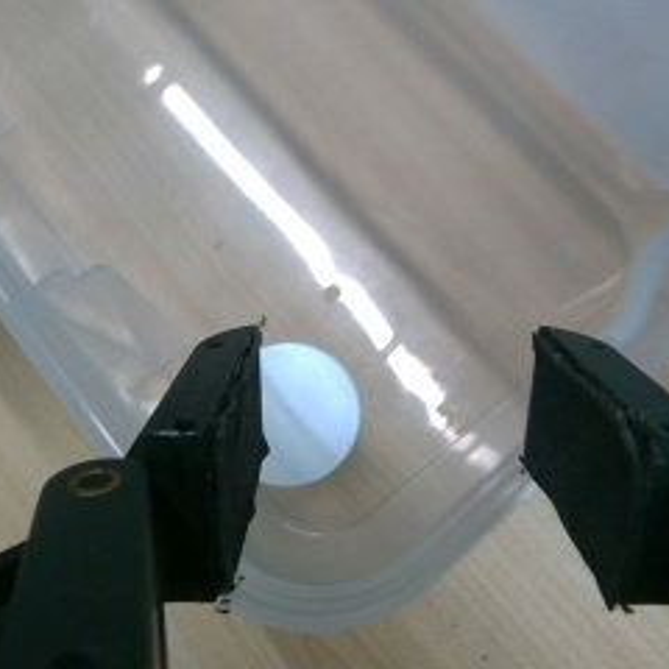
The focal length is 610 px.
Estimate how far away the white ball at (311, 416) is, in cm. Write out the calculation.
True span: about 4.9 cm
Edges: (309, 346), (313, 480)
Span in the image = sqrt((313 - 309)^2 + (480 - 346)^2) = 134 px
Distance from the camera = focal length * true span / span in the image = 610 * 4.9 / 134 = 22.3 cm
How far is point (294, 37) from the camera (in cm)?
25.1
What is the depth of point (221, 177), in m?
0.239
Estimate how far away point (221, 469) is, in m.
0.075
